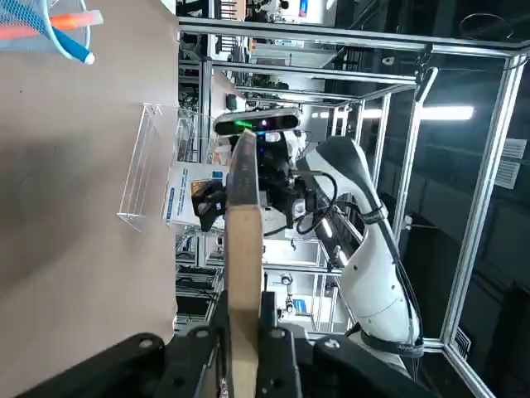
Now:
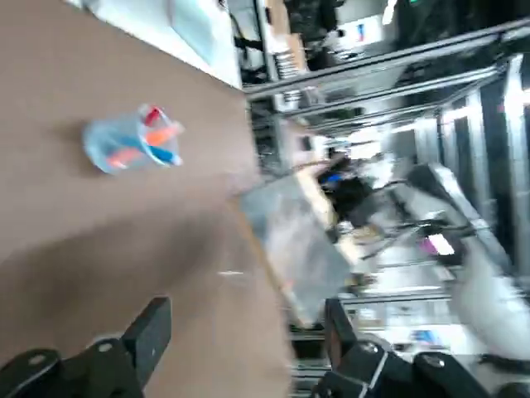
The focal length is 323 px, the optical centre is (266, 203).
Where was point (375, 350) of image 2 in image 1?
on the gripper
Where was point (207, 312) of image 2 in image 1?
[96, 252]
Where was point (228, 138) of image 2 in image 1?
[152, 65]
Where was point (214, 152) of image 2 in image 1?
[134, 76]
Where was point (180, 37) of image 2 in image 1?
out of view
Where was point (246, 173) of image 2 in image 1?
[164, 111]
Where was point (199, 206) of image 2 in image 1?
[106, 131]
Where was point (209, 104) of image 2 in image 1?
[138, 18]
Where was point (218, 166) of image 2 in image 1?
[136, 93]
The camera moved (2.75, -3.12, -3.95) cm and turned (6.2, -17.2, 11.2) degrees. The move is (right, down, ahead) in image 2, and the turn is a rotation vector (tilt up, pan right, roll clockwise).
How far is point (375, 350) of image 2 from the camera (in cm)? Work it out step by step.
Same point in image 1: it moves with the camera, so can't triangulate
Depth by eye ≈ 9.9 cm
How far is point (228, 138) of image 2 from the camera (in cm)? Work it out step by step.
Same point in image 1: (152, 65)
Lens distortion: small
Corrected for the turn = (152, 65) rotated by (-6.2, 17.2, -11.2) degrees = (236, 125)
Shift in y = 125 − 138 = -13 px
Pixels from centre = 125 − 203 = -78 px
Depth = (focal length × move down − pixels from centre × move ahead) ÷ shift = (323 × (-3.12) − (-78) × (-3.95)) ÷ (-13) = (-1007.76 − 308.1) ÷ (-13) = -1315.86 ÷ (-13) = 101.2 cm
